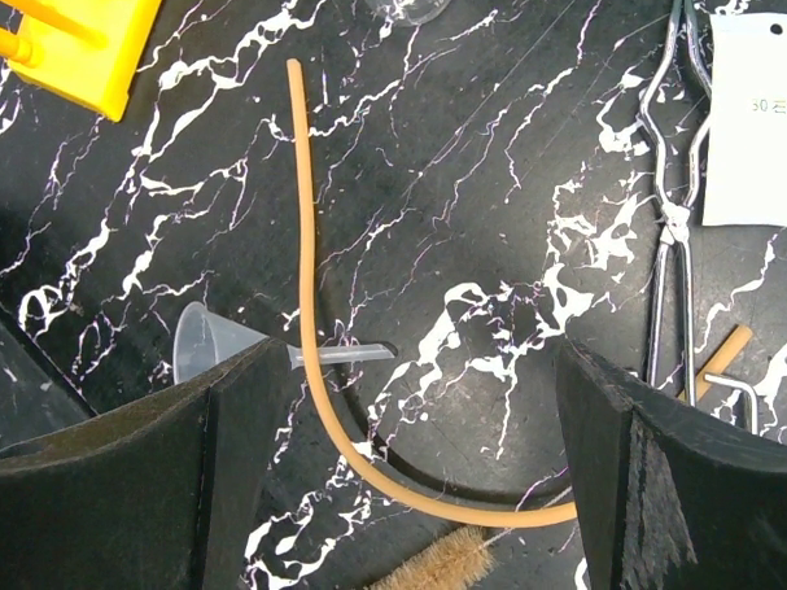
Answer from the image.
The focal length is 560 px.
If someone looked at this image through the back of the sheet, on which side of the brown bristle brush at (451, 564) would they see the white card at (775, 51), right or left?
Answer: left
Pulling a string tight with the white card at (775, 51) as the anchor and the brown bristle brush at (451, 564) as the far end, which way does it stretch in the image, right or left?
Answer: left
Would the tan rubber tube at (543, 518) have to move rightward in the picture to reach its centre?
Answer: no
